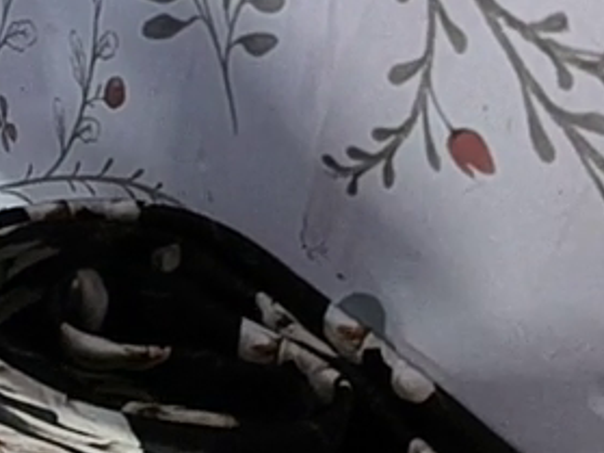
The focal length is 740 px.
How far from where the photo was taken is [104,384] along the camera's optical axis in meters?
0.09

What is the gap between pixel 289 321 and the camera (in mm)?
106

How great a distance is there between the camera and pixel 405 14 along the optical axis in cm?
8.3

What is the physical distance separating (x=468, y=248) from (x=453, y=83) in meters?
0.02

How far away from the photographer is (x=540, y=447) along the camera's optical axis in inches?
3.36

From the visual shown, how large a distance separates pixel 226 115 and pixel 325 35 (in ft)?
0.08

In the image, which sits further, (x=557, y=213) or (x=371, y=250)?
(x=371, y=250)

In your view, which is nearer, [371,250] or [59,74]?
[371,250]

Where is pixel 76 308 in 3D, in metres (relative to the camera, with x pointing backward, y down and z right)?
(-0.107, 0.013, -0.033)

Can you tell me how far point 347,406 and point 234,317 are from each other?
2.3 cm

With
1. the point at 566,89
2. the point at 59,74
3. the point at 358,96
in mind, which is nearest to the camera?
the point at 566,89

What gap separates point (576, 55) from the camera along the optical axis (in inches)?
2.75

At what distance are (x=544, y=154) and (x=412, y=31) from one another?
21mm

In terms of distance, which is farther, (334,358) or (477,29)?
(334,358)

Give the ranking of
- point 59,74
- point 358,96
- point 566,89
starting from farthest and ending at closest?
point 59,74 → point 358,96 → point 566,89

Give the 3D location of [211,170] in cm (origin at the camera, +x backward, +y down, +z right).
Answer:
(-11.7, -0.9, -1.5)

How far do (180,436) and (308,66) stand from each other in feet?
0.16

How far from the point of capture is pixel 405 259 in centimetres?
9.3

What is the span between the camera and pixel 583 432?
8.1 cm

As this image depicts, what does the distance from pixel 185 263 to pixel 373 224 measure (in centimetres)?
3.4

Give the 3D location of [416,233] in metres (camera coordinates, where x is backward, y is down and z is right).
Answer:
(-0.091, 0.001, 0.014)

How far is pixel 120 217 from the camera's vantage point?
114 mm

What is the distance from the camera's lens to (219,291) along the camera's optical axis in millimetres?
112
